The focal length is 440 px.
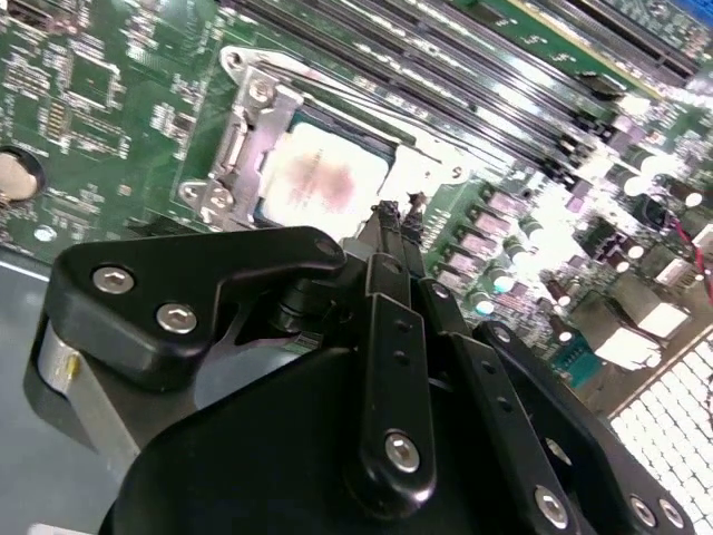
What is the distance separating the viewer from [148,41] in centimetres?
15.4

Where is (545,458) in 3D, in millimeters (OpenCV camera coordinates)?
(32, 32, 74)

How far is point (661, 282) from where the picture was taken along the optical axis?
0.19 metres

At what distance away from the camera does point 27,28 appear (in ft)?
0.50

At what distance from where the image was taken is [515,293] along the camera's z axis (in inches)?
8.24

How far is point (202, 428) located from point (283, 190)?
125mm

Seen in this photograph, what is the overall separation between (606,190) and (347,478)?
17.3 cm

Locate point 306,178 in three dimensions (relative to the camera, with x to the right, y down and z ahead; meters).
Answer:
(-0.018, -0.033, 0.172)

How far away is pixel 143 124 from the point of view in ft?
0.55

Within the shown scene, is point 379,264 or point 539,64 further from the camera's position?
point 539,64

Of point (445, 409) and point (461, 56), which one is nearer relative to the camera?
point (445, 409)

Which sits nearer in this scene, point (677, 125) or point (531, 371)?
point (531, 371)

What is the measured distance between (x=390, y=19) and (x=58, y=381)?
0.463ft

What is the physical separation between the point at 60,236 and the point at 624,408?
26.3cm

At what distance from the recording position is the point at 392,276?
115 mm

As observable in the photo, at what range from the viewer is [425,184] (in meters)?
0.18

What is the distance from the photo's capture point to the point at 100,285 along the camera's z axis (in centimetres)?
6.9

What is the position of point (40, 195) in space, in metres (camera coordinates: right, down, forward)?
(-0.131, -0.029, 0.182)

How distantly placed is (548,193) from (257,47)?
0.13 metres

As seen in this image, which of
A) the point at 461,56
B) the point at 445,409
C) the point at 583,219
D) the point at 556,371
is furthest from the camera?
the point at 556,371

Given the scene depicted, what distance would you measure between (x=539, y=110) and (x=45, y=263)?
22.1 cm

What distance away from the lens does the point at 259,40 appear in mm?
153

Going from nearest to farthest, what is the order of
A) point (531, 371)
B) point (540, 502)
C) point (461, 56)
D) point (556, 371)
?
1. point (540, 502)
2. point (531, 371)
3. point (461, 56)
4. point (556, 371)
